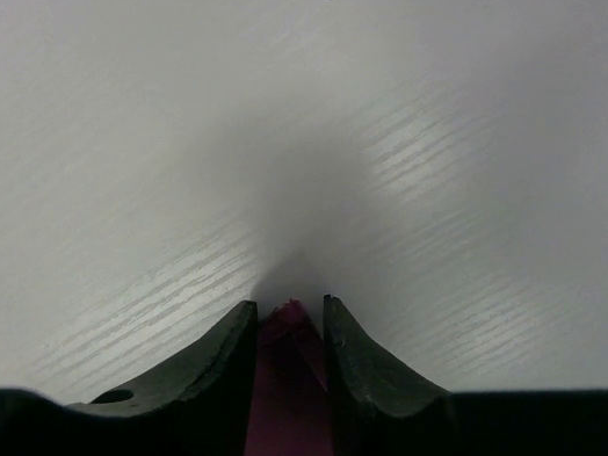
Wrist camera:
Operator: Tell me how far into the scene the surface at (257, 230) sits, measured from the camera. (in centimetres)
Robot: About 14.9 centimetres.
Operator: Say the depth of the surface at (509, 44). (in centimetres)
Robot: About 13.8 centimetres.
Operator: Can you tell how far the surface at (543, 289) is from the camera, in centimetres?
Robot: About 14.4 centimetres.
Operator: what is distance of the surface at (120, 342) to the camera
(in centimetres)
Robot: About 15.7 centimetres.
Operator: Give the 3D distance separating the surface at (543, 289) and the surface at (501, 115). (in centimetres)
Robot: About 5.6 centimetres.
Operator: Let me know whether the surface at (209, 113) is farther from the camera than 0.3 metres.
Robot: No.
